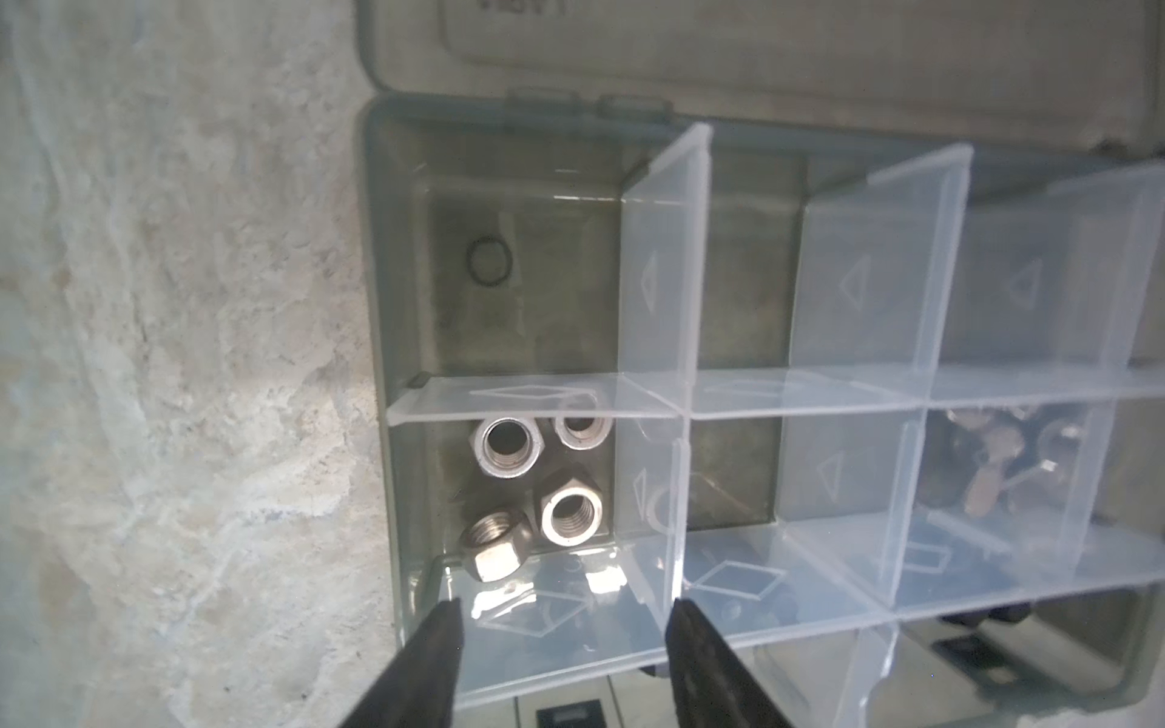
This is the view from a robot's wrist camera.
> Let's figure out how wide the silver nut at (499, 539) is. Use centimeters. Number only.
2.7
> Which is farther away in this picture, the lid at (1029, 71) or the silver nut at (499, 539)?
lid
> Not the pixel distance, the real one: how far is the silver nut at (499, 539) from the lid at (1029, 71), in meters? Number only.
0.272
